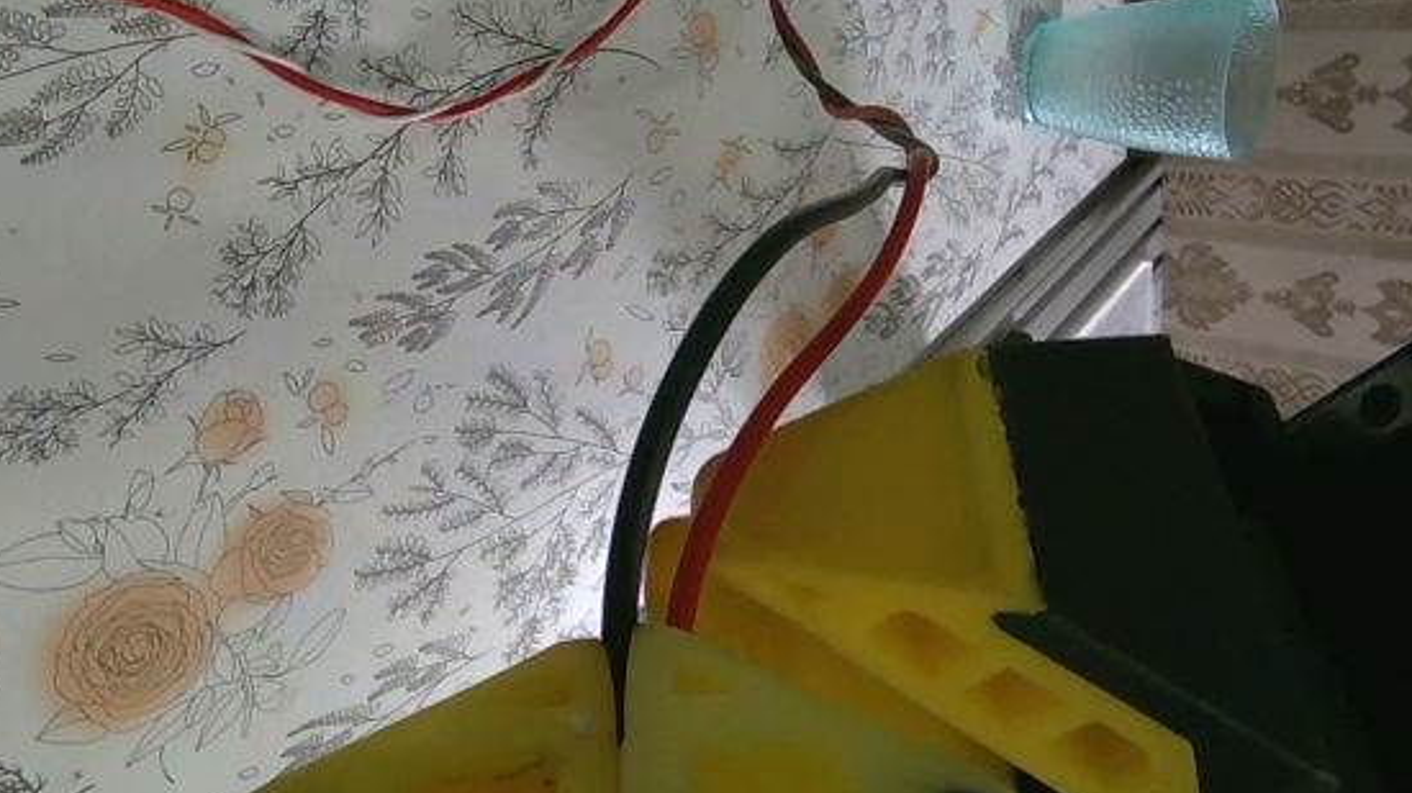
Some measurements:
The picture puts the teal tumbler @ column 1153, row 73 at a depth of 17.8 in.
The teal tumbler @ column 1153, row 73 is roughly 2.8 in across.
